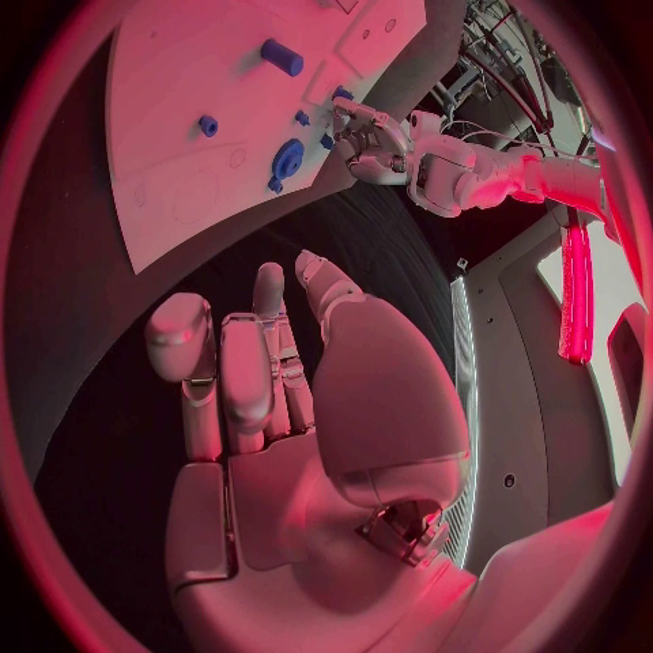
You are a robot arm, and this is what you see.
Of point (347,241) and point (193,257), which has the smaller depth? Reply in plain English.
Answer:
Point (347,241) and point (193,257) differ in depth, and the closer of them is point (193,257).
How far away from the viewer does point (227,223) sit? Give it in millimetres. Reply in plain English.
Answer:
The depth of point (227,223) is 272 millimeters.
What's the z-distance of point (381,245) from the camera? Give it in millimetres. Reply in plain English.
Answer:
Seen from the camera, point (381,245) lies at a depth of 1405 millimeters.
From the camera, how far is point (459,347)? Give it in millimetres. Reply in plain English.
Answer:
The depth at point (459,347) is 1596 millimeters.
What's the camera depth reading for point (476,265)? Give it in millimetres. Reply in plain English.
Answer:
From the lens, point (476,265) is about 2134 millimeters away.
What's the length of the vector from point (227,223) to point (193,257)? Give it in millimetres. Reply in plain English.
Answer:
Between point (227,223) and point (193,257), the distance is 74 millimeters.
What's the range from the camera to point (264,219)? Give it in millimetres. Reply in plain English.
Answer:
The distance from the camera to point (264,219) is 370 millimeters.
